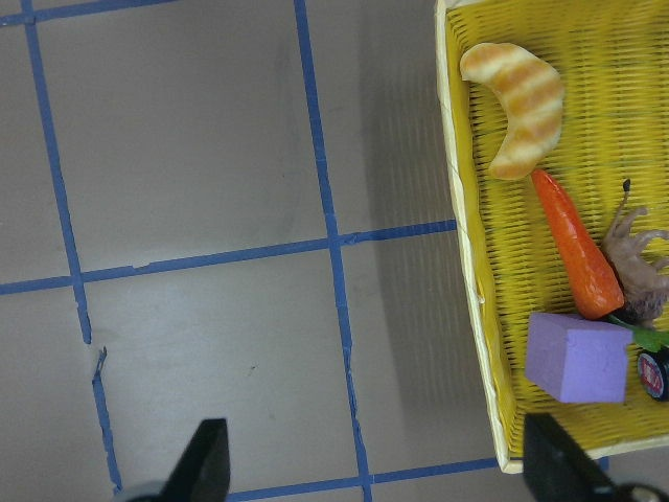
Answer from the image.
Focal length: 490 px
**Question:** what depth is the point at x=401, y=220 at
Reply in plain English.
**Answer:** In camera coordinates, the point at x=401, y=220 has a depth of 448 mm.

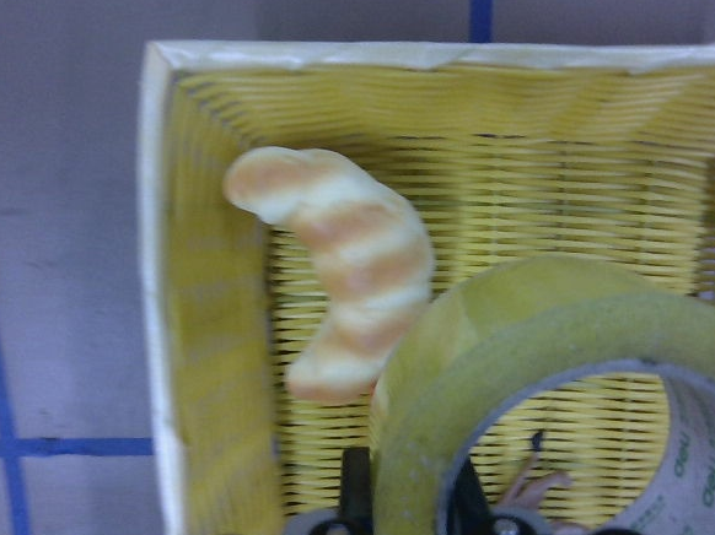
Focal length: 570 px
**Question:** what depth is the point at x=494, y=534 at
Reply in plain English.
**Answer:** In camera coordinates, the point at x=494, y=534 has a depth of 110 mm.

